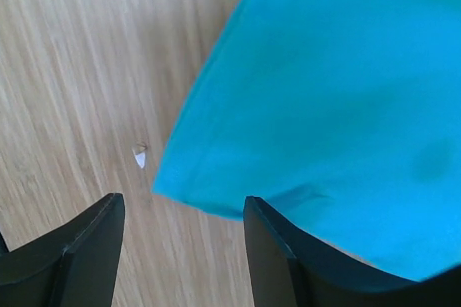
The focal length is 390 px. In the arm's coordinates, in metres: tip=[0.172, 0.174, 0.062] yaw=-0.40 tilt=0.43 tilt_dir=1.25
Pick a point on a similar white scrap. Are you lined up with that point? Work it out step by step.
Similar white scrap: pixel (140, 154)
Spot straight below the gripper: (187, 146)
Gap right in the image ≈ -0.024 m
Gap up in the image ≈ -0.006 m
Image right, in the arm's axes = (cos(yaw), sin(yaw)) = (cos(-0.40), sin(-0.40)) = (0.921, -0.389)
Image up, in the arm's axes = (-sin(yaw), cos(yaw)) = (0.389, 0.921)
Move = gap right * image right + gap up * image up = -0.024 * (0.921, -0.389) + (-0.006) * (0.389, 0.921) = (-0.024, 0.004) m
Goal = tip + move = (0.172, 0.174) + (-0.024, 0.004) = (0.148, 0.178) m
Length of the move = sqrt((-0.024)^2 + 0.004^2) = 0.024 m
Lined up (within 0.02 m)? 0.024 >= 0.02, so no
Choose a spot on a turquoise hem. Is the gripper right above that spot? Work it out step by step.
Turquoise hem: pixel (347, 88)
Spot straight below the gripper: (187, 146)
Gap right in the image ≈ 0.073 m
Gap up in the image ≈ 0.032 m
Image right, in the arm's axes = (cos(yaw), sin(yaw)) = (cos(-0.40), sin(-0.40)) = (0.921, -0.389)
Image up, in the arm's axes = (-sin(yaw), cos(yaw)) = (0.389, 0.921)
Move = gap right * image right + gap up * image up = 0.073 * (0.921, -0.389) + 0.032 * (0.389, 0.921) = (0.080, 0.001) m
Goal = tip + move = (0.172, 0.174) + (0.080, 0.001) = (0.252, 0.175) m
Length of the move = sqrt(0.080^2 + 0.001^2) = 0.080 m
Lined up (within 0.02 m)? 0.080 >= 0.02, so no
